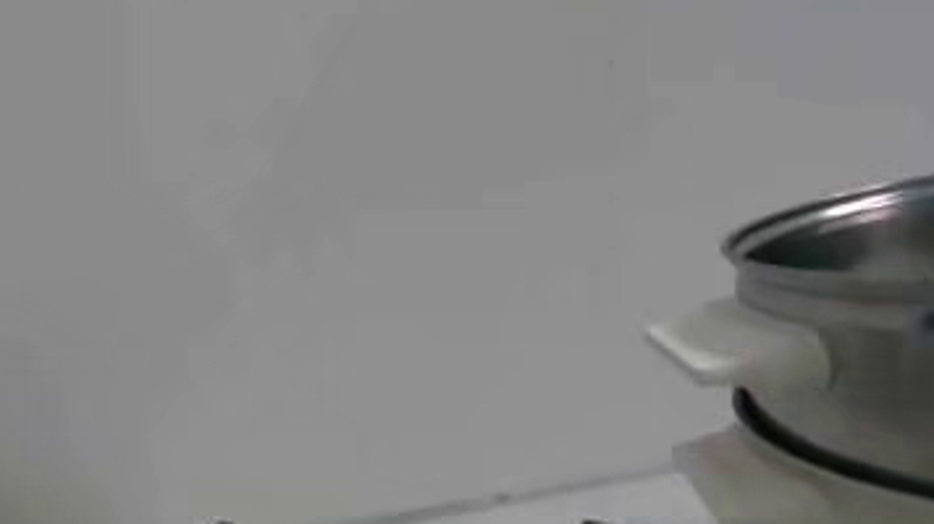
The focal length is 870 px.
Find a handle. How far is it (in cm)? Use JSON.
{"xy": [738, 349], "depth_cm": 31.7}
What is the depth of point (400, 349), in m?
0.682
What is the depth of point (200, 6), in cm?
63.2
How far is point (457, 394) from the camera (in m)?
0.689
